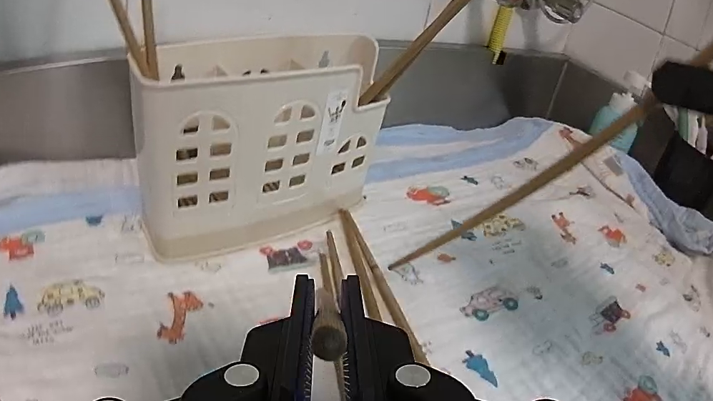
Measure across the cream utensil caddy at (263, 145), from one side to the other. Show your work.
Real size ≈ 15.1 cm
Edge pixels: (252, 38), (273, 235)
Apparent size = √((273 - 252)² + (235 - 38)²) = 198 px
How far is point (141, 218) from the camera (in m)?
0.337
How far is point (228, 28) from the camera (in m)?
0.388
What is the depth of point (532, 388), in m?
0.257
